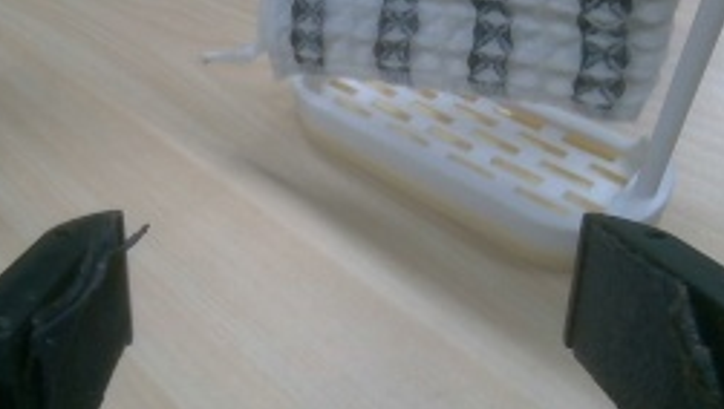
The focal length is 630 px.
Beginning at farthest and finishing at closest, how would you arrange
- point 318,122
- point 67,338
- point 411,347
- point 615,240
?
point 318,122
point 411,347
point 615,240
point 67,338

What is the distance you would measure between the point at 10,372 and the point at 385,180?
22.2 centimetres

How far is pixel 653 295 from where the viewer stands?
85 mm

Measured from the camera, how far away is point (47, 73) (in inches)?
13.64

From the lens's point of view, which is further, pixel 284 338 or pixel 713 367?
pixel 284 338

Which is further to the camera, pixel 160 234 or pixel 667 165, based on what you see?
pixel 160 234

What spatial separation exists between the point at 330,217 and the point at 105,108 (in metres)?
0.15

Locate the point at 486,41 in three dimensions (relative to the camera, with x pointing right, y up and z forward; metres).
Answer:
(0.040, 0.053, 0.210)

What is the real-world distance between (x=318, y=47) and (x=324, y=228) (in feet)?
0.24

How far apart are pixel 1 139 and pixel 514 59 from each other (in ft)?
0.85

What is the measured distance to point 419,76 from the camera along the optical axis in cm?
22.5

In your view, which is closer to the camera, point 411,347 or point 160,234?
point 411,347

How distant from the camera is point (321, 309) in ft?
0.78

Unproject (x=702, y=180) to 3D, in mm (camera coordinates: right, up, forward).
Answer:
(132, 10, 262)

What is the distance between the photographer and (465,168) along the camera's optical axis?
0.24 metres

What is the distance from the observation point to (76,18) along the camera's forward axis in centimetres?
38.3

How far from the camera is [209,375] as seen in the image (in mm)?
220

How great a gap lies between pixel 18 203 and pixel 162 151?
7.3 cm

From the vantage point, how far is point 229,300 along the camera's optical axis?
0.24 meters

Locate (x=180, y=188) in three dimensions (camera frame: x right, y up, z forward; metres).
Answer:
(-0.084, 0.007, 0.282)

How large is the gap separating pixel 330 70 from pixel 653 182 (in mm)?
118

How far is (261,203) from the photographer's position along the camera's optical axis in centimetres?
27.2

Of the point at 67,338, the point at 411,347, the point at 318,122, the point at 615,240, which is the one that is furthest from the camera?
the point at 318,122
